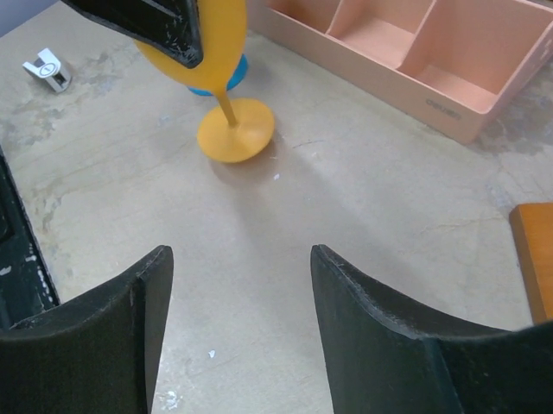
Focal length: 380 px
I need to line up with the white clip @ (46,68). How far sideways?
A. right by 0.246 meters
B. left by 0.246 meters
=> B
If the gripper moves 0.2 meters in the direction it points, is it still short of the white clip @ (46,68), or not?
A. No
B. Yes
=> B
